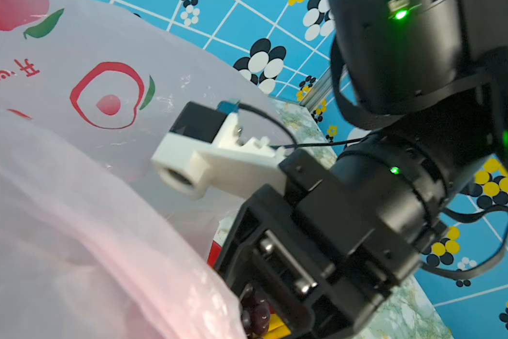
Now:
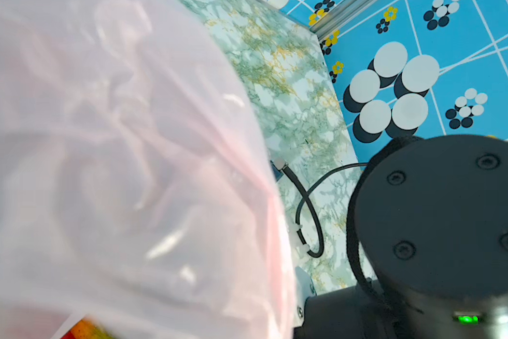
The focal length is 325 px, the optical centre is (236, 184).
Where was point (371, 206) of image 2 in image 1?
moved
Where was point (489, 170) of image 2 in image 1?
moved
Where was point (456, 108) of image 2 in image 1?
hidden
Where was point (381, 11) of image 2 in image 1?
hidden
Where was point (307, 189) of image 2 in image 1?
hidden
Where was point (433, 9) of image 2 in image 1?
hidden
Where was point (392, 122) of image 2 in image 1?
hidden
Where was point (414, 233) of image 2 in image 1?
moved
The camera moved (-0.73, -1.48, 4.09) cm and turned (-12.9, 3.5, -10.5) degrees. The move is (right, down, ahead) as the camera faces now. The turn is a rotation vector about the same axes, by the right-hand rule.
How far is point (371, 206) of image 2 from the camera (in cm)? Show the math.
In image 1: it moved, so can't triangulate
Estimated depth ≈ 11.2 cm
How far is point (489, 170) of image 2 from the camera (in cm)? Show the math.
In image 1: it moved, so can't triangulate
Estimated depth ≈ 9.9 cm
